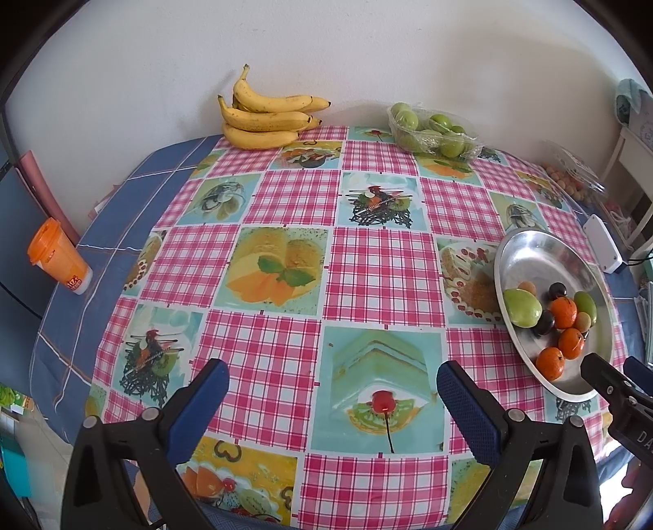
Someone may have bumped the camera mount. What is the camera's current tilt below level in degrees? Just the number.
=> 54
